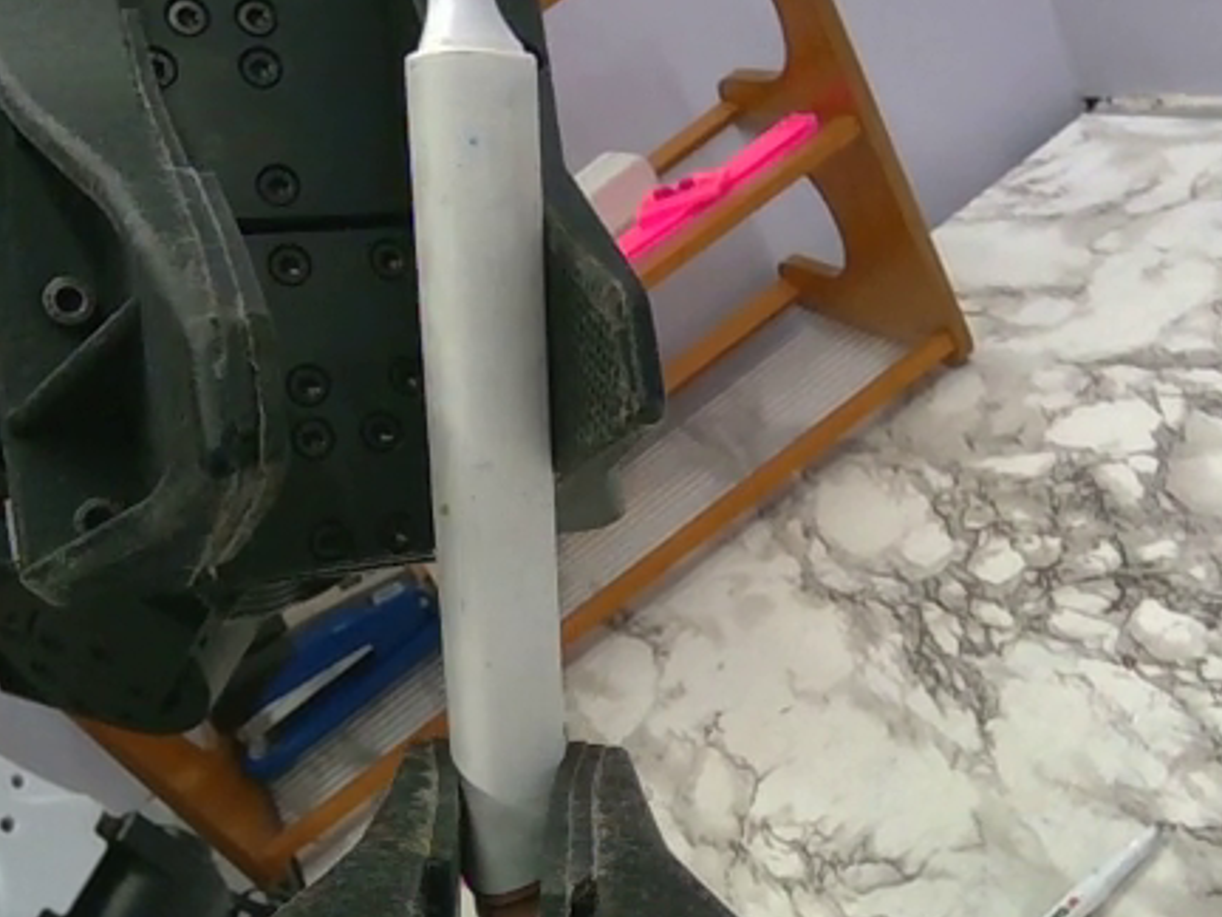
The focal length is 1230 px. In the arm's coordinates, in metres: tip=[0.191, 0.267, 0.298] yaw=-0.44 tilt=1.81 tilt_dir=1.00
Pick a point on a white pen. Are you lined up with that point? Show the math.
White pen: pixel (1110, 875)
Going straight down, the gripper lands at: (527, 768)
Gap right in the picture ≈ 0.066 m
Gap up in the picture ≈ 0.175 m, ignoring height (the point only appears below the landing spot because of the viewpoint)
Picture right, in the arm's axes = (cos(yaw), sin(yaw)) = (cos(-0.44), sin(-0.44)) = (0.905, -0.426)
Picture up, in the arm's axes = (-sin(yaw), cos(yaw)) = (0.426, 0.905)
Move = gap right × picture right + gap up × picture up = 0.066 × (0.905, -0.426) + 0.175 × (0.426, 0.905) = (0.134, 0.130) m
New position = tip + move = (0.191, 0.267) + (0.134, 0.130) = (0.325, 0.397) m
Distance to move = √(0.134² + 0.130²) = 0.187 m
Lined up (within 0.02 m)? 0.187 ≥ 0.02, so no
